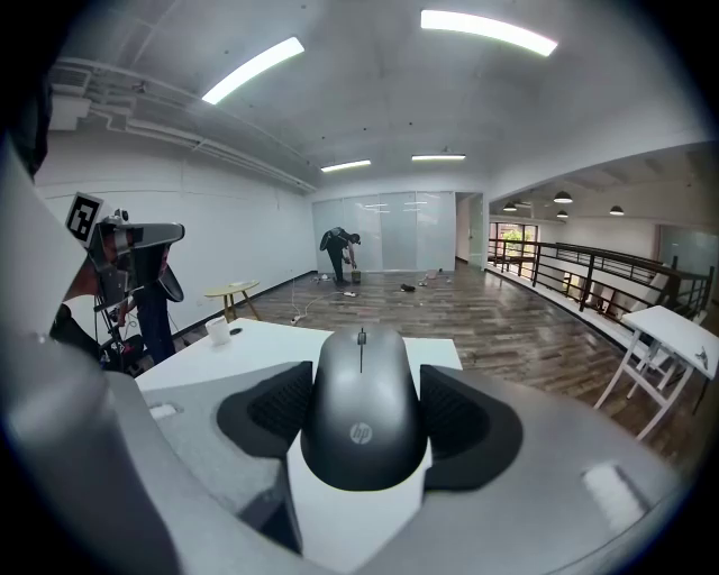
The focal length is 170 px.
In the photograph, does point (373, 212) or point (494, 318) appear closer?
point (494, 318)

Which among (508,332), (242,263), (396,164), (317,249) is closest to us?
(508,332)

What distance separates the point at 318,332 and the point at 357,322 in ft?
5.35

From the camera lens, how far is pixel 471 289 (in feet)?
9.69

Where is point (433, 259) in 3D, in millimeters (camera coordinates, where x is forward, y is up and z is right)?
(4550, 734, 1929)

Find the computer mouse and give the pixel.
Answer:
(362,417)

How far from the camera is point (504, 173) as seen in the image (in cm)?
280.9

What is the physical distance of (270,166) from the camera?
269.7 cm

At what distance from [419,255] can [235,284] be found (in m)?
4.32

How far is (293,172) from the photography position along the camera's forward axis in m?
3.89

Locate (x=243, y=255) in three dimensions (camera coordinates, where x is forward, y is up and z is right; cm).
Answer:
(297.1, 61.7, -244.1)

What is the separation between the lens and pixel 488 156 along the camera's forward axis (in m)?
3.30

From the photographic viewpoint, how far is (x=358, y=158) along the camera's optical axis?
414.3 cm

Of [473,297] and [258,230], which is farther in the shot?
[258,230]

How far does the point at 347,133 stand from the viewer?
3099 millimetres

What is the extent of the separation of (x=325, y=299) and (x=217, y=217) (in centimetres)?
249.9

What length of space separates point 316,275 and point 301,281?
603 mm

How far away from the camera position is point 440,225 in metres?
4.26
